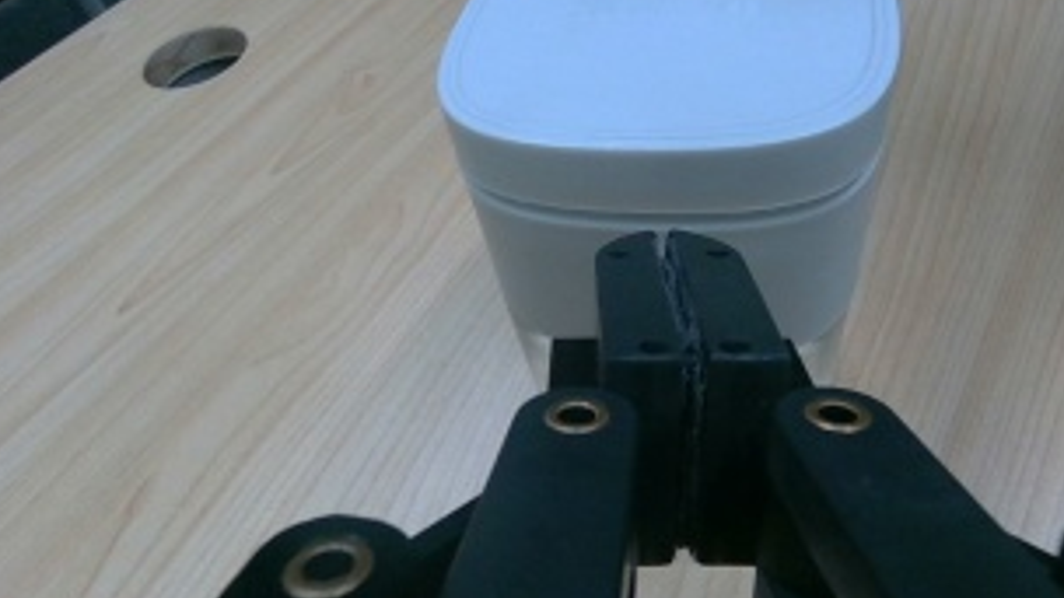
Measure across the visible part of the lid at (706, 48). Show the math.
True span ≈ 7.2 cm
Edges: (446, 48), (897, 48)
Apparent span = 897 - 446 = 451 px
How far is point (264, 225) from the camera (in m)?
0.282
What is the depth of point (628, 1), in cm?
12.6
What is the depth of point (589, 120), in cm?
11.7
